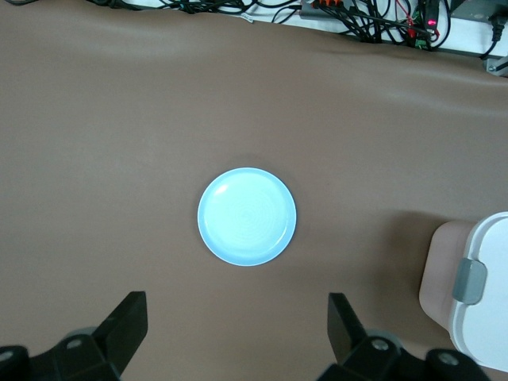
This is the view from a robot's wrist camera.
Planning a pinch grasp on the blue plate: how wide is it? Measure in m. Approx. 0.186 m
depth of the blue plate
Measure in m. Approx. 0.596 m
